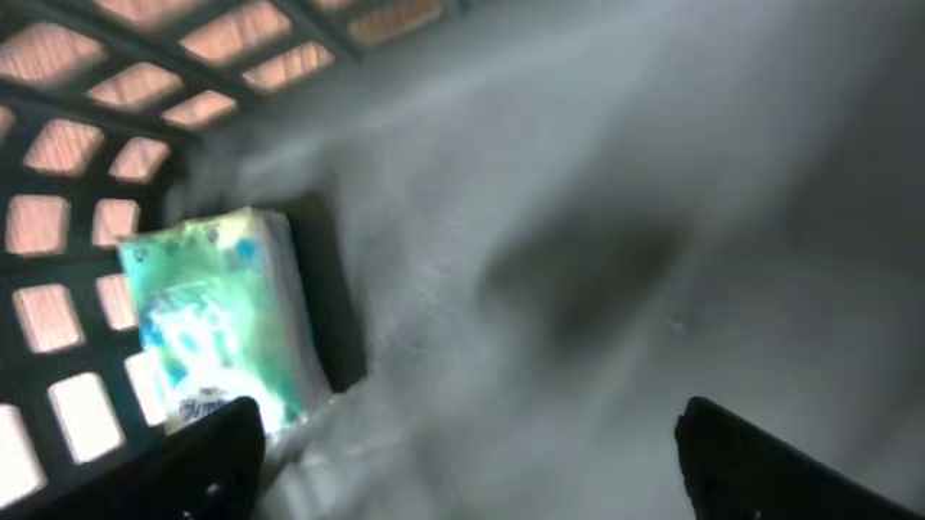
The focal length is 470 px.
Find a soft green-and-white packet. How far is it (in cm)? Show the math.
Position in the image: (218, 325)
Edges: (143, 353), (306, 310)
Apparent size = sqrt((306 - 143)^2 + (353 - 310)^2) = 169 px
True size ≈ 5.2 cm
Depth = focal length * true size / apparent size = 470 * 5.2 / 169 = 14.5 cm
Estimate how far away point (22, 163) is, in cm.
12.5
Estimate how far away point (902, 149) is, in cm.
13.0
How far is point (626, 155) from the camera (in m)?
0.146
